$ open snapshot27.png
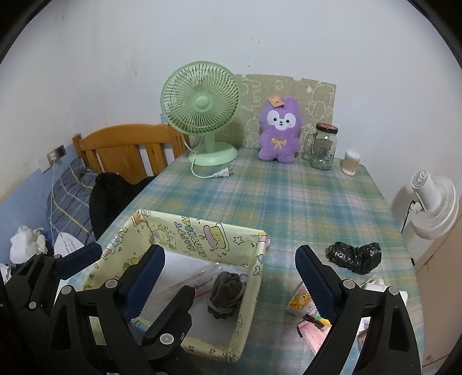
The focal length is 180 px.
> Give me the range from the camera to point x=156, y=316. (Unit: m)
0.197
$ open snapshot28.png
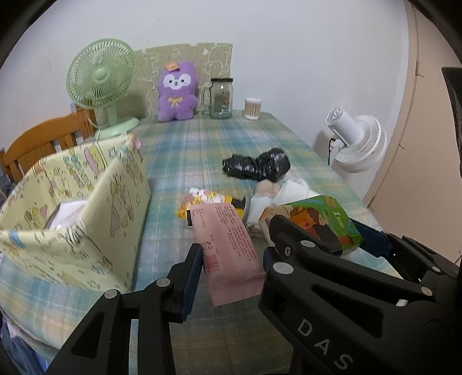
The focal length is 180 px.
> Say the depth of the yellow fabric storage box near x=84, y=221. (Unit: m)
0.084
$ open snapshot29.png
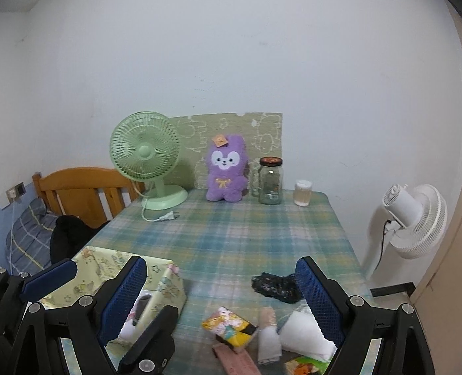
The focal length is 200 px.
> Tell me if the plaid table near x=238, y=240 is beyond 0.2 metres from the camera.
yes
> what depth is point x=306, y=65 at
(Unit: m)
0.550
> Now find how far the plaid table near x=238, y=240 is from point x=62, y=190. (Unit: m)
1.074
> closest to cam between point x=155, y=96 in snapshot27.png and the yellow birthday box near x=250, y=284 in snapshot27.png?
yellow birthday box near x=250, y=284 in snapshot27.png
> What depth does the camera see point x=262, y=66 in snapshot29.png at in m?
0.576
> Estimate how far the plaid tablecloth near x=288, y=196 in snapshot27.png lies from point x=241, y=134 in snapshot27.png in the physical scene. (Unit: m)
0.340
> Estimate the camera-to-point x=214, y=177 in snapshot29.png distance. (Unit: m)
0.649
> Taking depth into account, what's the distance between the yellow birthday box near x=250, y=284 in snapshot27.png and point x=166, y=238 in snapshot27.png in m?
0.159
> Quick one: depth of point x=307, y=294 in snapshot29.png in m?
0.092
